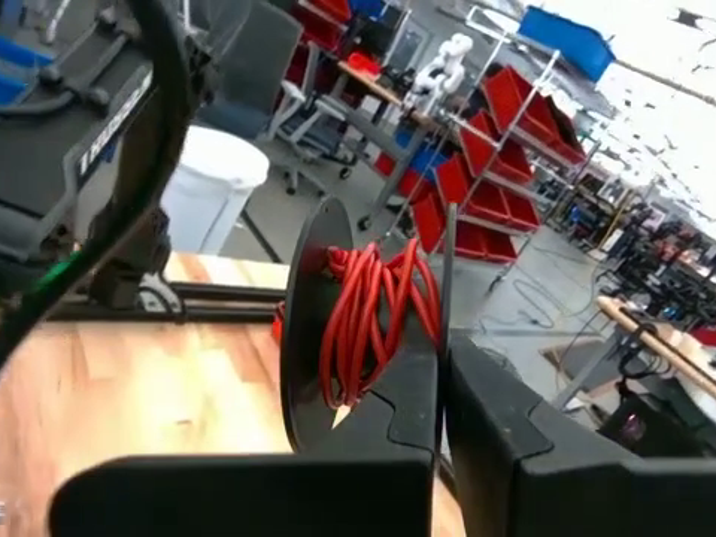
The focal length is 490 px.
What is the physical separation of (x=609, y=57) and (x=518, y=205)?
1216 millimetres

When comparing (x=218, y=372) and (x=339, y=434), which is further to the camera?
(x=218, y=372)

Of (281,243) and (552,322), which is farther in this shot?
(552,322)

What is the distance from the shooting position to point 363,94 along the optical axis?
4040 millimetres

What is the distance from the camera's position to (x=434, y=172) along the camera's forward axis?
11.455 ft

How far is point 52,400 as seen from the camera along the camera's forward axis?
1.694 feet

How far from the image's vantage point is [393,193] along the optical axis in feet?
12.187

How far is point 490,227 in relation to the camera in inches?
141.22

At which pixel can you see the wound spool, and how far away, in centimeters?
(361, 322), 11.8 centimeters

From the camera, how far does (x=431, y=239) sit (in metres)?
3.347

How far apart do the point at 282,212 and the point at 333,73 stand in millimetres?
1450

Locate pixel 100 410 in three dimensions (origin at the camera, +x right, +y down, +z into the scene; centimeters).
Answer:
(-27.3, 15.2, 53.1)

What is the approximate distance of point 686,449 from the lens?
6.837 feet

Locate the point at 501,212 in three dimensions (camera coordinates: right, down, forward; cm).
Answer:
(108.8, -42.1, 355.4)

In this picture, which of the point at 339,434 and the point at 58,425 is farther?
the point at 58,425

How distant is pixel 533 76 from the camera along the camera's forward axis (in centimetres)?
314.3

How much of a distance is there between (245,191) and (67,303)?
4.432 feet

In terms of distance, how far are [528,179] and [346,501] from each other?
3.748 meters
